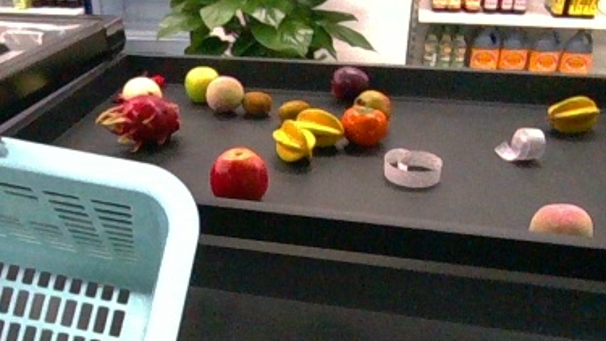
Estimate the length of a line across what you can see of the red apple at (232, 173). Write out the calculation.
Actual size ~ 9.7 cm
Opposite edges: (210, 173), (269, 173)
Size in pixels = 269 - 210 = 59 px
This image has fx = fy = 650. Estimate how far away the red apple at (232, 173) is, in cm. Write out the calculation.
Depth = focal length * actual size / size in pixels = 650 * 9.7 / 59 = 106.9 cm
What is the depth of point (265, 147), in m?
1.267
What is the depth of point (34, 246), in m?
0.527
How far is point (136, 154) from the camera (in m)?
1.260
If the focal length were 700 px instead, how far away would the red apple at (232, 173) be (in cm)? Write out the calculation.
Depth = focal length * actual size / size in pixels = 700 * 9.7 / 59 = 115.1 cm
